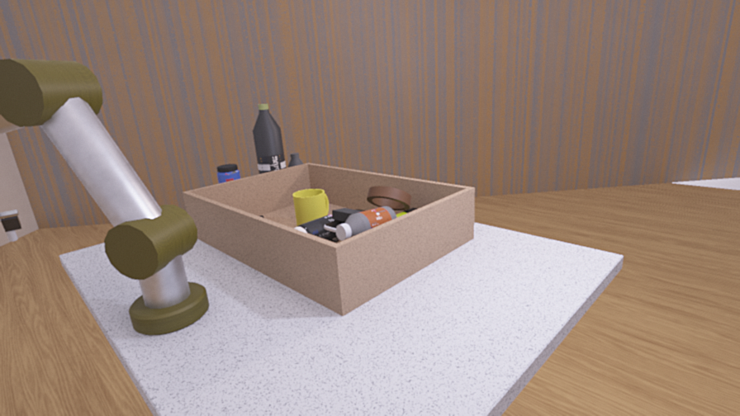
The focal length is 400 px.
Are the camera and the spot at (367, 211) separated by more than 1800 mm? No
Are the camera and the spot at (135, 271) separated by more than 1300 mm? No
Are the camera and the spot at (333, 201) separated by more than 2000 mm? No
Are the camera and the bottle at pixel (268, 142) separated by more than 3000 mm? No
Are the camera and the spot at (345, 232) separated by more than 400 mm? Yes
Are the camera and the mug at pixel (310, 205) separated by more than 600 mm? Yes
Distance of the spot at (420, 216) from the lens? Approx. 742 mm
